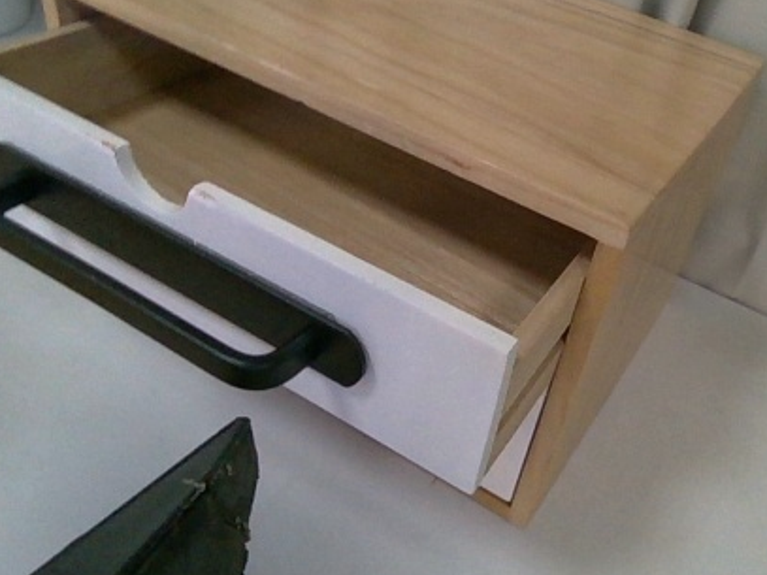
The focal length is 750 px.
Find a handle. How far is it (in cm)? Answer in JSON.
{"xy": [308, 340], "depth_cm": 27.5}
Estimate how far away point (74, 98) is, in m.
0.42
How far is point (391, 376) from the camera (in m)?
0.27
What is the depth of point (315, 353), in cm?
27.9
